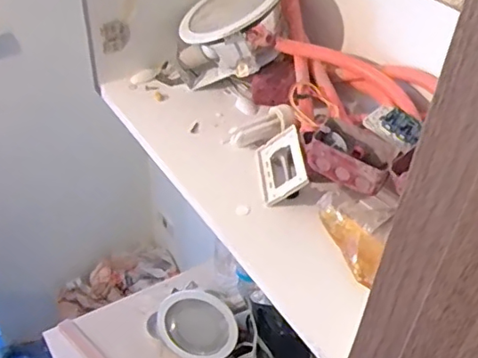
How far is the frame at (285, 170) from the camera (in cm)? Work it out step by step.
Edge pixels: (293, 124), (267, 206)
Real size ≈ 11.9 cm
Size in the image = sqrt((293 - 267)^2 + (206 - 124)^2) = 86 px
Focal length ≈ 560 px
Depth = focal length * real size / size in the image = 560 * 11.9 / 86 = 77.5 cm
